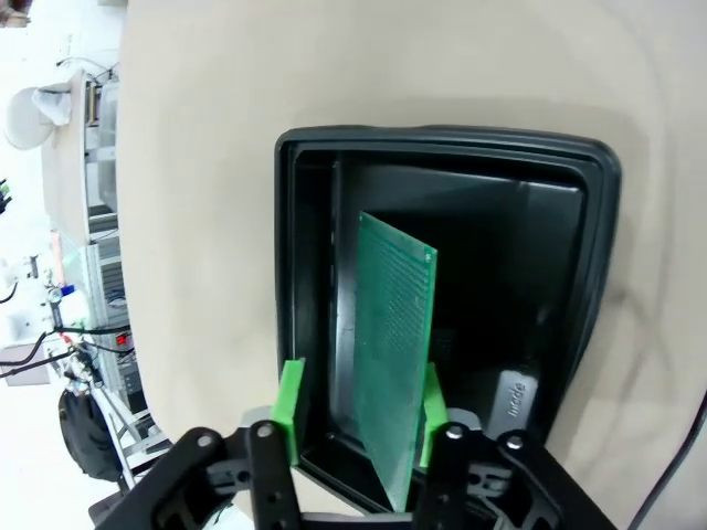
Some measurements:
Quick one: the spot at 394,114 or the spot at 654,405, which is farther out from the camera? the spot at 394,114
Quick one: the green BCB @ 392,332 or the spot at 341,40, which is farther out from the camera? the spot at 341,40
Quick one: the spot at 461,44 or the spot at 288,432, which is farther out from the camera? the spot at 461,44
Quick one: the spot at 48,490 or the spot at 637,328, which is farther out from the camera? the spot at 48,490
